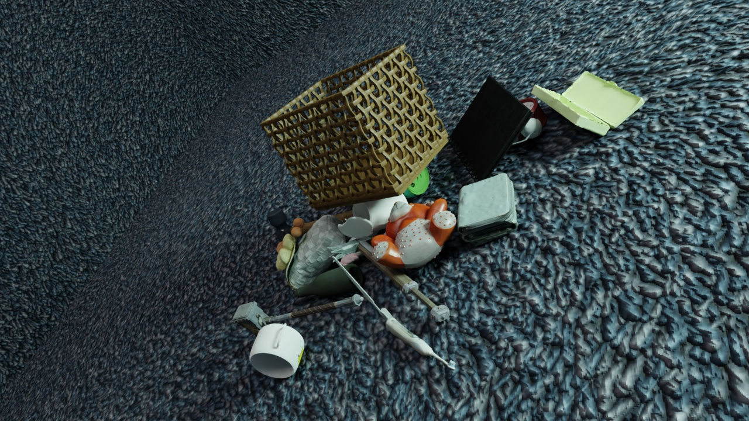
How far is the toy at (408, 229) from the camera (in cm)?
100.5
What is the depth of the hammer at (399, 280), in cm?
98.3
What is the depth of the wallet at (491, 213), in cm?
94.9
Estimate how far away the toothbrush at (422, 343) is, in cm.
85.0
